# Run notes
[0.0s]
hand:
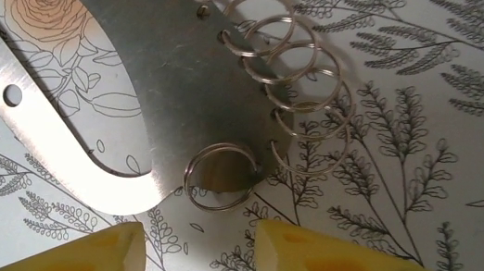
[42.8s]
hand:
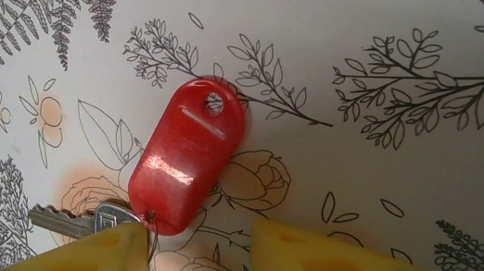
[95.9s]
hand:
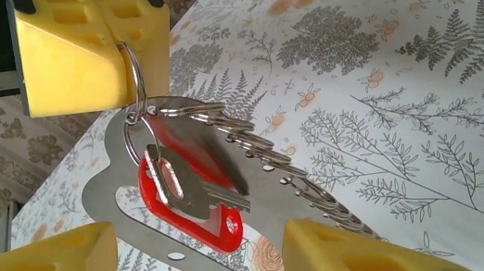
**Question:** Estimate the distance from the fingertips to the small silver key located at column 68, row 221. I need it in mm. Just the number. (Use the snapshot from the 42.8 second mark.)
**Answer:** 56

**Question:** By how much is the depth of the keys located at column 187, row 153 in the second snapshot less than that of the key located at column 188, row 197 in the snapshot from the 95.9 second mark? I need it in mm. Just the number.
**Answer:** 22

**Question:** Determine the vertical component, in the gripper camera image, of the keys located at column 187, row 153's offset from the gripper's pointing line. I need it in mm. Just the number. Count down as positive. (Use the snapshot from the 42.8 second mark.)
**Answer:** -18

